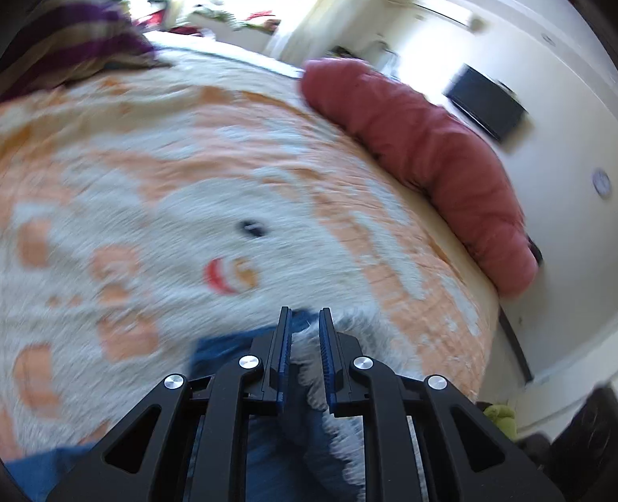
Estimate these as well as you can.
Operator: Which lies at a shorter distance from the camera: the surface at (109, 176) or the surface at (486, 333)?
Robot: The surface at (109, 176), by the look of it.
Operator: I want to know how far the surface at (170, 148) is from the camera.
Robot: Close to 11.0 inches.
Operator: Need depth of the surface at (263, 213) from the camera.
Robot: 11.5 inches or so.
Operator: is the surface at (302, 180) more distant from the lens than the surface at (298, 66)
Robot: no
